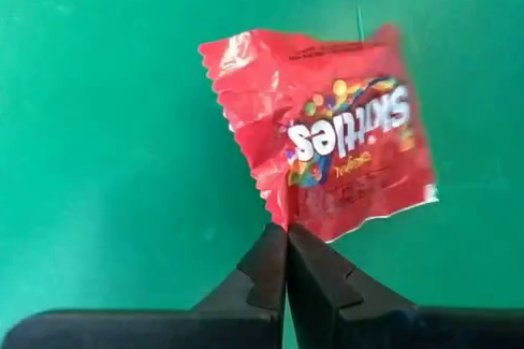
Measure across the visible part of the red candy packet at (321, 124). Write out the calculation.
True size ≈ 7.0 cm
Endpoints: (296, 34), (352, 230)
Size in the image = √((352 − 296)² + (230 − 34)²) = 204 px
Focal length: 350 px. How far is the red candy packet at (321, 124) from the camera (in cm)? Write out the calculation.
Depth = focal length × true size / size in the image = 350 × 7.0 / 204 = 12.0 cm
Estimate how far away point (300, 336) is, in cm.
8.5
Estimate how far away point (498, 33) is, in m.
0.142
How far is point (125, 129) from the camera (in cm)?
13.1
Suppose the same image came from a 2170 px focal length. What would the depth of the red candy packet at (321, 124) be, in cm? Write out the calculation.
Depth = focal length × true size / size in the image = 2170 × 7.0 / 204 = 74.5 cm
